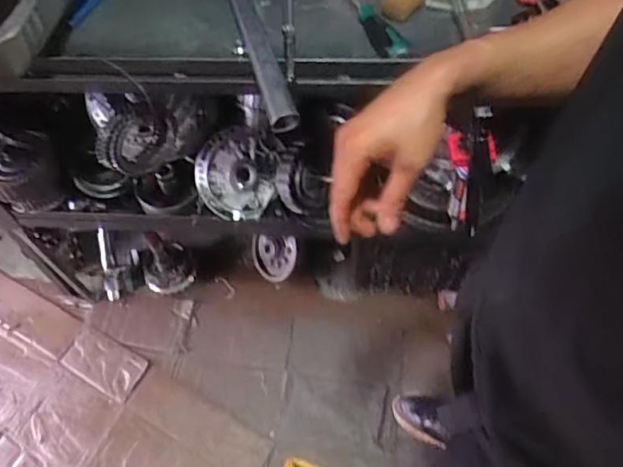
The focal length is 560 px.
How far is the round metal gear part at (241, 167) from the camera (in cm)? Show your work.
Opposite edges: (236, 126), (236, 221)
Physical size ≈ 19.5 cm
Size in the image = 221 - 126 = 95 px
Depth = focal length * physical size / size in the image = 560 * 19.5 / 95 = 114.9 cm
